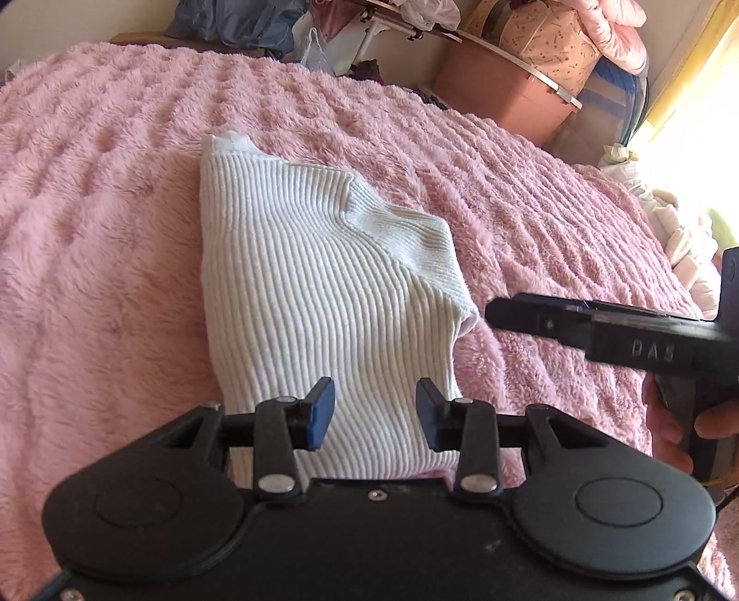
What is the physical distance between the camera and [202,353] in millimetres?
196

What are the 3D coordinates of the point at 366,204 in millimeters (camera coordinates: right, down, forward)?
(-13, -89, 308)

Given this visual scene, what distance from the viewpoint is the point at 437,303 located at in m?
0.227

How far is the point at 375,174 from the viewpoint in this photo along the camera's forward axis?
1.278 feet

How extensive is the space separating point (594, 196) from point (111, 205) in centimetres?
114.9

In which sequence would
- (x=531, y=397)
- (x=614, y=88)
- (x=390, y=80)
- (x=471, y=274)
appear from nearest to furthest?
(x=531, y=397), (x=471, y=274), (x=614, y=88), (x=390, y=80)

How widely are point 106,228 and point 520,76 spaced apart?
134.4 cm

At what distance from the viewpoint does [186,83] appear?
15.44 inches

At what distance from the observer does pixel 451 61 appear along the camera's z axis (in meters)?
1.270

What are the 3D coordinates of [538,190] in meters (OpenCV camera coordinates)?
(0.337, -0.236, 0.654)

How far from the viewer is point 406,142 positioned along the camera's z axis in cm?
48.5

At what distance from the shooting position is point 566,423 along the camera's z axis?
0.079 meters

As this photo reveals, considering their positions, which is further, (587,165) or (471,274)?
(587,165)

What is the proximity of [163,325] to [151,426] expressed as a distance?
67 millimetres

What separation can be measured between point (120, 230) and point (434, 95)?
1455 millimetres

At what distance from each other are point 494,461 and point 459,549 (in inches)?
1.01

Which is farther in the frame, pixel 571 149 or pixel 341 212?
pixel 571 149

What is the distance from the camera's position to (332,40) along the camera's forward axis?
3.903ft

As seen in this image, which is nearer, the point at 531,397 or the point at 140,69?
the point at 531,397

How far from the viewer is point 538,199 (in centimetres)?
61.1

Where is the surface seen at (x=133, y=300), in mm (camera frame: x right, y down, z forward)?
(-159, -1, 182)

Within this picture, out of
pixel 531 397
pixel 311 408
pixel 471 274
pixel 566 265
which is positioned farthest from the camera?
pixel 566 265

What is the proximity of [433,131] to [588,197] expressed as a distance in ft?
1.852
